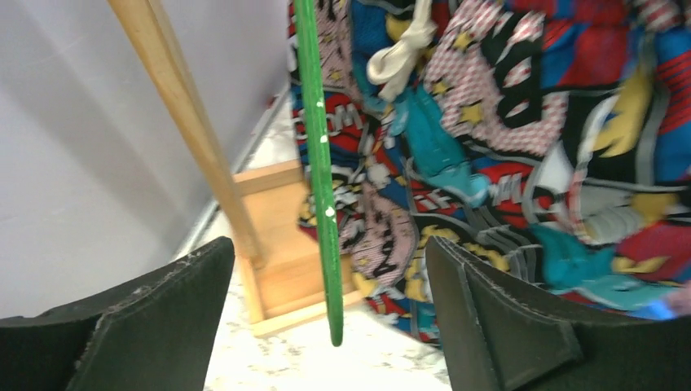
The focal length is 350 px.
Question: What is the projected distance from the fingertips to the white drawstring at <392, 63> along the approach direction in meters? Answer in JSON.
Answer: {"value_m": 0.184}

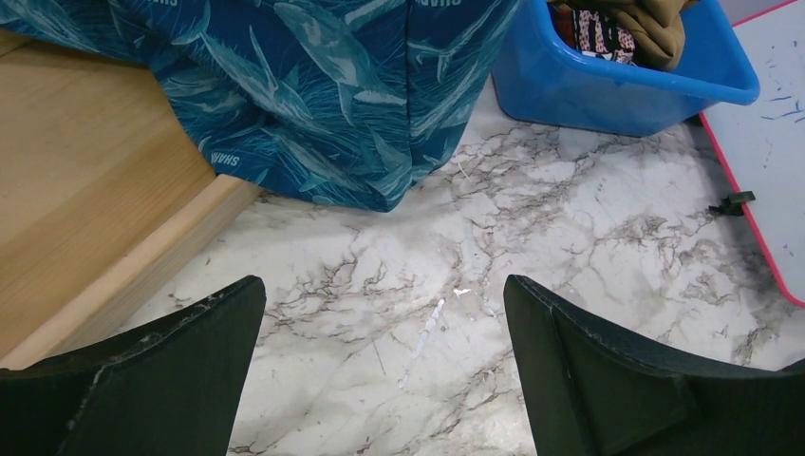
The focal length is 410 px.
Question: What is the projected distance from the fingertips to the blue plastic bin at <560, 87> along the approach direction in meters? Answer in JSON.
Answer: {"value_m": 0.306}

